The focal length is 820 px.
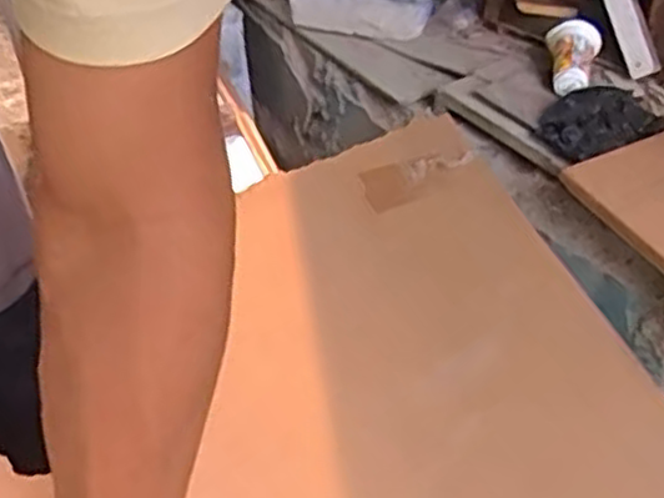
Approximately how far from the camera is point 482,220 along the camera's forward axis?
846 millimetres

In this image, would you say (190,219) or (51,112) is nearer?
(51,112)

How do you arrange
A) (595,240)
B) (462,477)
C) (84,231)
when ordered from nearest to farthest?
(84,231) < (462,477) < (595,240)

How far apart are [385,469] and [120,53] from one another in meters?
0.426

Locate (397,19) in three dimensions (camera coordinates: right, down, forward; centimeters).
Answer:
(9.9, -33.9, 119.9)

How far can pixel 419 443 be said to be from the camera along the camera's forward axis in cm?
64.3

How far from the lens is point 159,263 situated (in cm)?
32.1

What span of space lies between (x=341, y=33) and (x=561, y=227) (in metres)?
0.483

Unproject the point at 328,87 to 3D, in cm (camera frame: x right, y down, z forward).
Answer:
(-0.1, -24.4, 124.5)

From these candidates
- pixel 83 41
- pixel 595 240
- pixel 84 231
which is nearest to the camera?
pixel 83 41

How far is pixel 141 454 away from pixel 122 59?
0.167m

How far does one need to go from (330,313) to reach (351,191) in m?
0.143

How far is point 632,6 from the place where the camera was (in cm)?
102.1

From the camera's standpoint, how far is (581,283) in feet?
2.976

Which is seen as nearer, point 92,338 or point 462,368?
point 92,338

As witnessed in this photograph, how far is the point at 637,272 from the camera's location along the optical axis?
0.877m

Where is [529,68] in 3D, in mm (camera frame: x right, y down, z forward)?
(278, -253, 1118)

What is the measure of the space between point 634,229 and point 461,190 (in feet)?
0.602

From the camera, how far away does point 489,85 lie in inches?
42.27

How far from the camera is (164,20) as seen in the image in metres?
0.278

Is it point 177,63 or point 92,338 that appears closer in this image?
point 177,63

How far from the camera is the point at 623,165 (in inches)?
34.84
